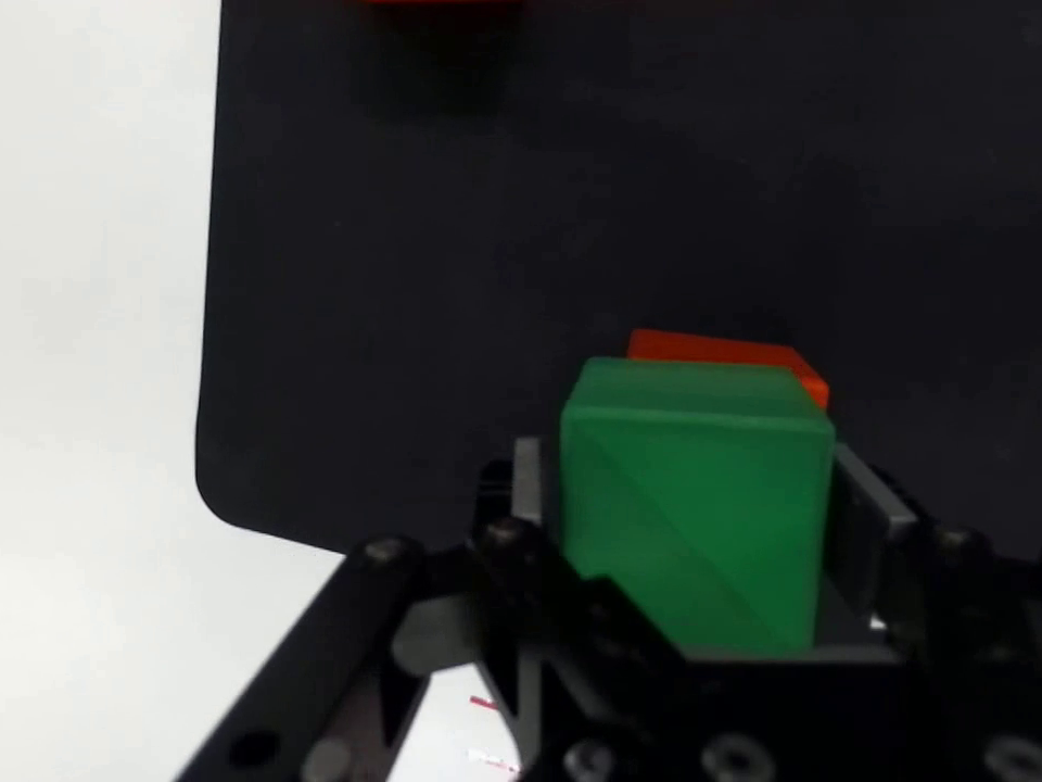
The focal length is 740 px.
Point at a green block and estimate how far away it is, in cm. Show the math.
Pixel: (698, 441)
Edges: (563, 497), (824, 514)
Span in the image = sqrt((824 - 563)**2 + (514 - 497)**2) = 262 px
Physical span ~ 4.9 cm
Depth = focal length * physical span / span in the image = 740 * 4.9 / 262 = 13.8 cm
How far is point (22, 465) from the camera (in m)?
0.292
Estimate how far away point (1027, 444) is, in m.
0.225
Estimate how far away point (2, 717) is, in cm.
32.7
